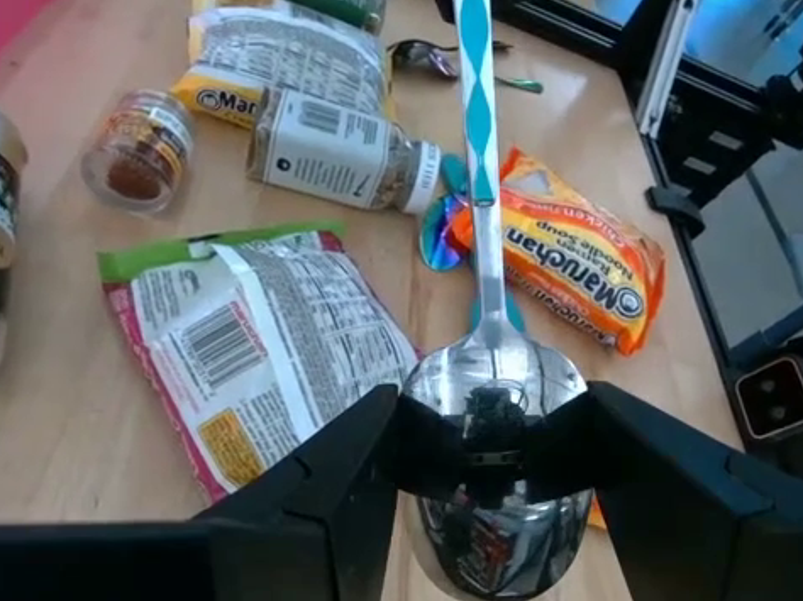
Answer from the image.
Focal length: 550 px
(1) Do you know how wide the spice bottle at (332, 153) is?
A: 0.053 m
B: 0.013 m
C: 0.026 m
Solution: A
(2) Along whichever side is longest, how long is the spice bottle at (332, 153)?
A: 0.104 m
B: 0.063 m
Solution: A
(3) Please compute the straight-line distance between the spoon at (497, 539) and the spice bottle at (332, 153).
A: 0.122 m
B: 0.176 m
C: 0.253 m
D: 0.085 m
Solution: C
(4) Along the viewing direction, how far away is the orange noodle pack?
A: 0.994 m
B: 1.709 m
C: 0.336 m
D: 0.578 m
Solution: C
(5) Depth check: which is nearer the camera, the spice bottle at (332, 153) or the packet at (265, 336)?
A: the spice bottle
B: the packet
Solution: B
